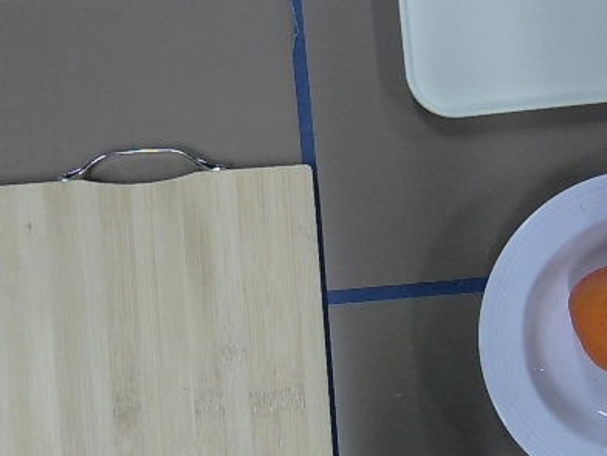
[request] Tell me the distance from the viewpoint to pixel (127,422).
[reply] 50.3 cm
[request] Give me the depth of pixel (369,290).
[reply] 51.3 cm
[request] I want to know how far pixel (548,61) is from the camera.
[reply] 51.2 cm
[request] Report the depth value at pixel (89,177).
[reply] 51.9 cm
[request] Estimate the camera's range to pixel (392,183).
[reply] 51.5 cm
